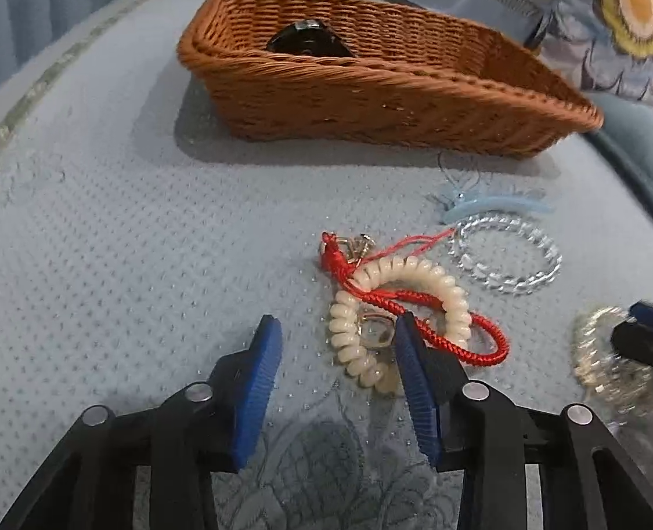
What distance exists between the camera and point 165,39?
308 millimetres

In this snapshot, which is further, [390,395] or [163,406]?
[390,395]

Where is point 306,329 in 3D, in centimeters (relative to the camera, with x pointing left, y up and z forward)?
(0.7, -2.4, 13.0)

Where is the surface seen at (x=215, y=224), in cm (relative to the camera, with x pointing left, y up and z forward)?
(5.0, 1.8, 15.5)

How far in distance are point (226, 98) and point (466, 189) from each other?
0.15 m

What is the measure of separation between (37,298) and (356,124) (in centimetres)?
18.7

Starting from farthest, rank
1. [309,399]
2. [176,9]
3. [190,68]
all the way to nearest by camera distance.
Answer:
[176,9]
[190,68]
[309,399]

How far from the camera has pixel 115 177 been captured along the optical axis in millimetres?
164

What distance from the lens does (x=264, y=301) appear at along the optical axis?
5.31 inches

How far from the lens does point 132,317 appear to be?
0.397 feet

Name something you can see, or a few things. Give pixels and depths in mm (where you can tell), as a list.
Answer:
- brown wicker basket (375,86): 148 mm
- ring (376,332)
- cream spiral bracelet (455,315)

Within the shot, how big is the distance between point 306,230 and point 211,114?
11.8 centimetres

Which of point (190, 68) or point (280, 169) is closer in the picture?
point (190, 68)

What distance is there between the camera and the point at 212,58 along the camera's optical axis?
13.3cm

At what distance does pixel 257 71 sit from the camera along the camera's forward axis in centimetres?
13.5

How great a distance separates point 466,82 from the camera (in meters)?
0.16

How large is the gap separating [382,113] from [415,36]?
0.17 m

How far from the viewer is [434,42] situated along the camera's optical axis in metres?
0.29
